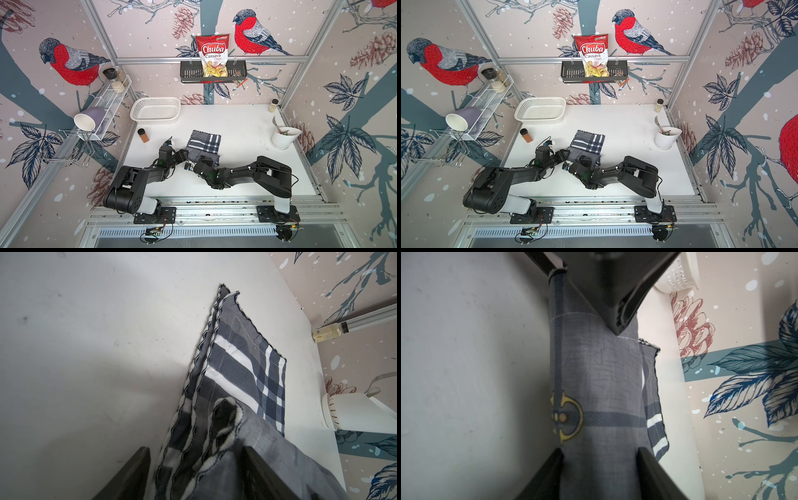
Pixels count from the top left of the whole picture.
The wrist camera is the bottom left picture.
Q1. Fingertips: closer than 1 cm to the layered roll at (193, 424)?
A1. no

